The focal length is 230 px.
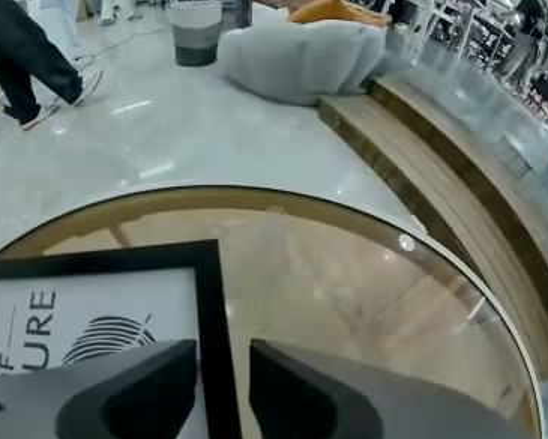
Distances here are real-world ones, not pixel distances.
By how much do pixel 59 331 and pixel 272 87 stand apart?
3.992 ft

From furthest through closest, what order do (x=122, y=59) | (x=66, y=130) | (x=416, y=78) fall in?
(x=122, y=59)
(x=416, y=78)
(x=66, y=130)

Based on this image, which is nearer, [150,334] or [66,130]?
[150,334]

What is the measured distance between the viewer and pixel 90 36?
1.695m

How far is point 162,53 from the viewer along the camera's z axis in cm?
145.7

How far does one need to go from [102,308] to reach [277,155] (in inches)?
33.92

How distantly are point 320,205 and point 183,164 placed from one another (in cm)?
75.3

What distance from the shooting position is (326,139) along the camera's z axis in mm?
1015

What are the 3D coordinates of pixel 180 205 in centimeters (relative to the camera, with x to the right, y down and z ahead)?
(-7.1, -1.2, 16.4)

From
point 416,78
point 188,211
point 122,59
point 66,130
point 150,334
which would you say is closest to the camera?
point 150,334

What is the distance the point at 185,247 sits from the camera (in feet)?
0.400

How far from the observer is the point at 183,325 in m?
0.105

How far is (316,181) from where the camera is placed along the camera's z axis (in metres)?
0.851

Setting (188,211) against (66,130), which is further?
(66,130)

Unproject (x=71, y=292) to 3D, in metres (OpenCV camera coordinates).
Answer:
(-0.119, 0.044, 0.098)

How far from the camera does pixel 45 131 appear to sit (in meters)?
0.809

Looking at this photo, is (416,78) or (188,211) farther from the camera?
(416,78)

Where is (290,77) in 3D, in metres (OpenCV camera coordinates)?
(0.096, -0.660, 0.985)

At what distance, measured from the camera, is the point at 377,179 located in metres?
0.918

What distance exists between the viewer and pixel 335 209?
6.69 inches

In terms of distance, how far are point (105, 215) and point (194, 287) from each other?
0.094m

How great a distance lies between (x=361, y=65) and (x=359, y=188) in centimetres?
63.1

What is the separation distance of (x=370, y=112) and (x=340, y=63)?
26.7 centimetres
